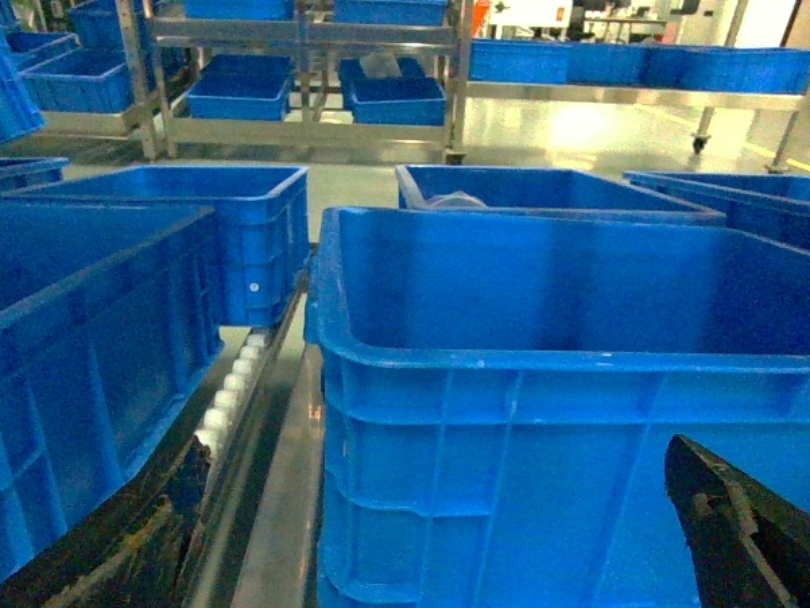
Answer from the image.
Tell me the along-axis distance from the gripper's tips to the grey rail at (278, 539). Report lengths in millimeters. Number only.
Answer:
148
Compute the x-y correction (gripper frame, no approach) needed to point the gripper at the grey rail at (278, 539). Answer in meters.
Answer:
left 0.077, down 0.210
